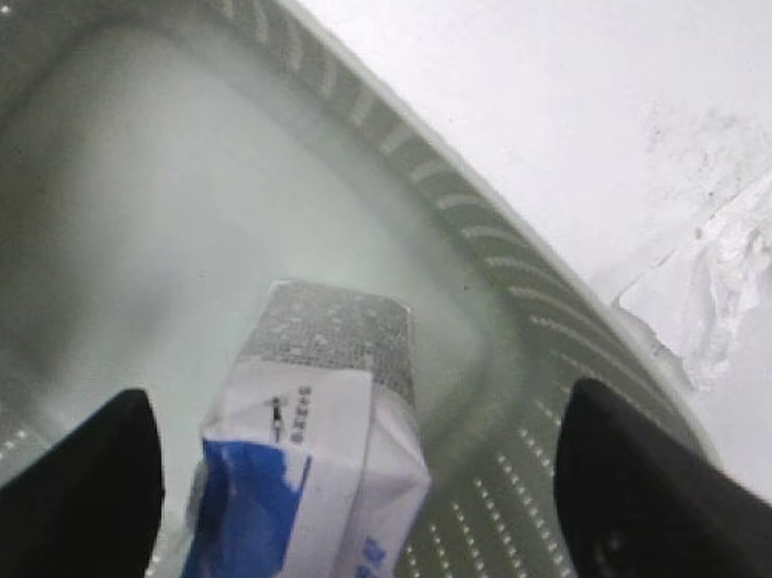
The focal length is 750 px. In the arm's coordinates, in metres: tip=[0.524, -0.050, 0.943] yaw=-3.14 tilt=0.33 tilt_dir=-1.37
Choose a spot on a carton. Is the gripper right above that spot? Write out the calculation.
Carton: pixel (311, 532)
Spot straight below the gripper: (361, 448)
Gap right in the image ≈ -0.007 m
Gap up in the image ≈ -0.012 m
Image right, in the arm's axes = (cos(yaw), sin(yaw)) = (cos(-3.14), sin(-3.14)) = (-1.000, -0.002)
Image up, in the arm's axes = (-sin(yaw), cos(yaw)) = (0.002, -1.000)
Move = gap right * image right + gap up * image up = -0.007 * (-1.000, -0.002) + (-0.012) * (0.002, -1.000) = (0.007, 0.012) m
Goal = tip + move = (0.524, -0.050) + (0.007, 0.012) = (0.531, -0.038) m
Length of the move = sqrt(0.007^2 + 0.012^2) = 0.014 m
Lined up (within 0.02 m)? 0.014 < 0.02, so yes
